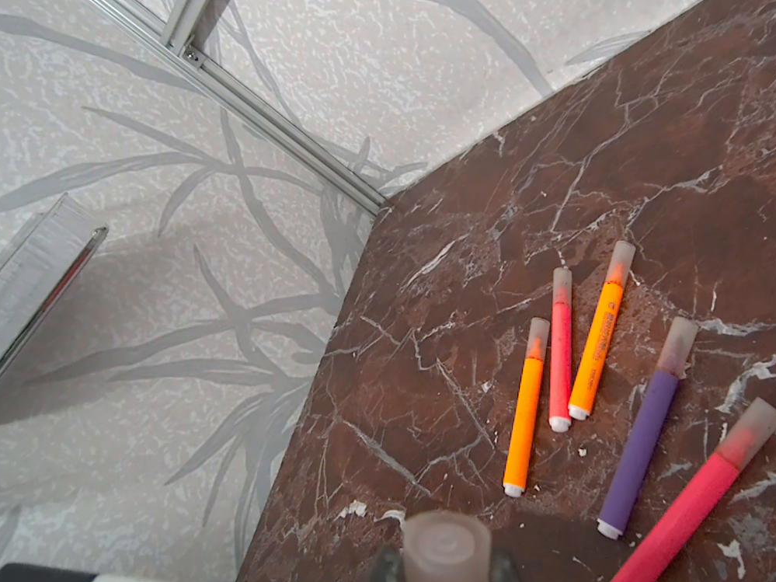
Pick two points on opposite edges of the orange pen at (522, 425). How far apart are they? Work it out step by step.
Real size ~ 13.3 cm
Endpoints: (512, 495), (540, 318)
Size in the image = sqrt((540 - 512)**2 + (495 - 318)**2) = 179 px
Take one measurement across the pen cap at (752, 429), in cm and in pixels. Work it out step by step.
Real size ~ 3.5 cm
Endpoints: (727, 461), (771, 406)
Size in the image = sqrt((771 - 727)**2 + (461 - 406)**2) = 70 px
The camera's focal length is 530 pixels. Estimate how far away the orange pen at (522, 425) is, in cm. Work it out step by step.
Distance from the camera = focal length * real size / size in the image = 530 * 13.3 / 179 = 39.4 cm
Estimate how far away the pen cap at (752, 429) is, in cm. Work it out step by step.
Distance from the camera = focal length * real size / size in the image = 530 * 3.5 / 70 = 26.5 cm
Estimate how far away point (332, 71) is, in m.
0.766
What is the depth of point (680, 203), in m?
0.402
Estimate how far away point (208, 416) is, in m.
0.724
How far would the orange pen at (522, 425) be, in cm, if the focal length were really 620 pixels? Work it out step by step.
Distance from the camera = focal length * real size / size in the image = 620 * 13.3 / 179 = 46.1 cm
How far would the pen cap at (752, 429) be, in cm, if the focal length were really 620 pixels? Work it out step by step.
Distance from the camera = focal length * real size / size in the image = 620 * 3.5 / 70 = 31.0 cm
